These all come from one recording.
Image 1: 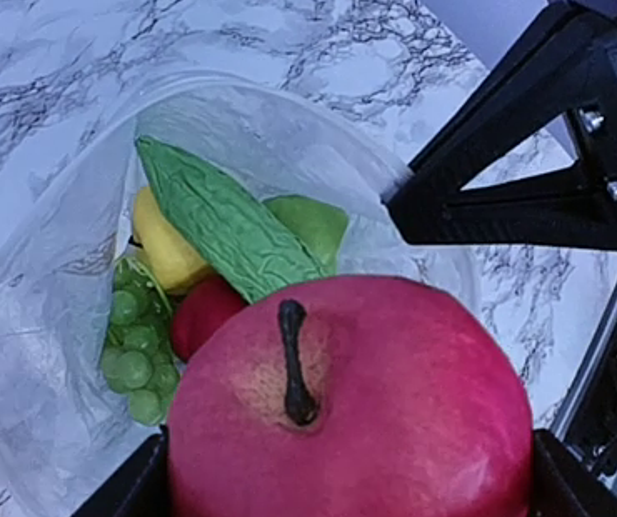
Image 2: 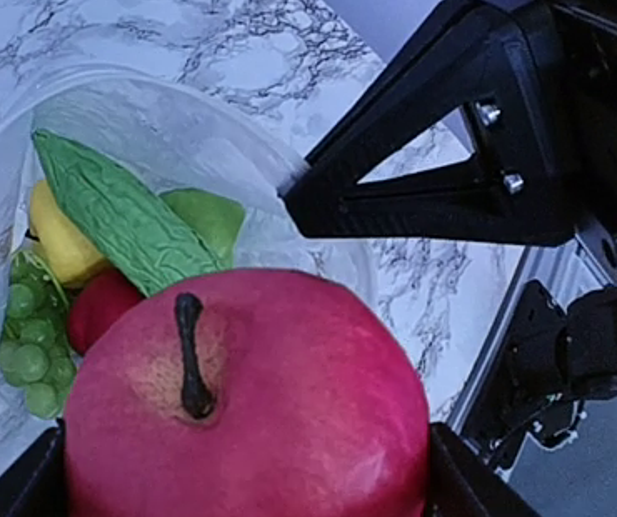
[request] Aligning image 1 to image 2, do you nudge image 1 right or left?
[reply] left
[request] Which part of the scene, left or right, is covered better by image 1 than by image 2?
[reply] left
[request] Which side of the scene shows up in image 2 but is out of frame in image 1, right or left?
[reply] right
